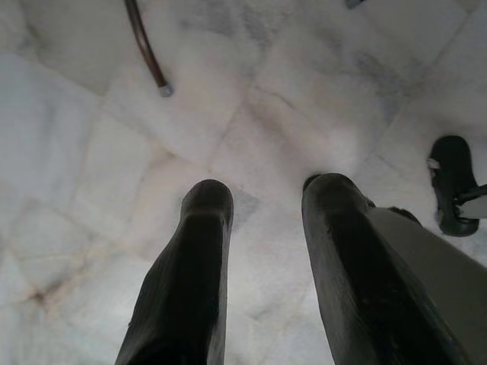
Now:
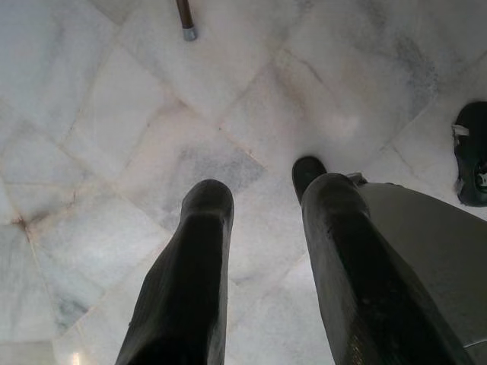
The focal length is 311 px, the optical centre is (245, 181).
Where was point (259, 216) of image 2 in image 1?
[263, 246]
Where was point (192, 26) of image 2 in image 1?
[166, 84]
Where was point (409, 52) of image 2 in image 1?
[370, 66]
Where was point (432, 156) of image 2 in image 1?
[417, 156]
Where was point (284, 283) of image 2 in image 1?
[302, 309]
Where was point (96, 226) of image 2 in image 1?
[109, 286]
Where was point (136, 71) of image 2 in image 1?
[123, 133]
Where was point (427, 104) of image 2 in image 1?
[399, 109]
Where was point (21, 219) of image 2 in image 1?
[37, 292]
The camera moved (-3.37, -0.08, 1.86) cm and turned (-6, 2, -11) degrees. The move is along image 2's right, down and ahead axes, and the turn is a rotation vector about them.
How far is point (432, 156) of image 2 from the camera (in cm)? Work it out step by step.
Match in image 1: (417, 156)
Lens distortion: small
Corrected for the turn = (417, 156) rotated by (6, -2, 11) degrees = (409, 156)
Disparity in x = 409 − 432 = -23 px
Pixels from centre = 409 − 245 = 164 px
Depth = (focal length × move right − pixels from centre × move ahead) ÷ disparity = (311 × (-3.37) − 164 × 1.86) ÷ (-23) = (-1048.07 − 305.04) ÷ (-23) = -1353.11 ÷ (-23) = 58.8 cm
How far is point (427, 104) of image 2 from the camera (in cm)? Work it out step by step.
Match in image 1: (399, 109)
Lens distortion: small
Corrected for the turn = (399, 109) rotated by (6, -2, 11) degrees = (403, 106)
Disparity in x = 403 − 427 = -24 px
Pixels from centre = 403 − 245 = 158 px
Depth = (focal length × move right − pixels from centre × move ahead) ÷ disparity = (311 × (-3.37) − 158 × 1.86) ÷ (-24) = (-1048.07 − 293.88) ÷ (-24) = -1341.95 ÷ (-24) = 55.9 cm
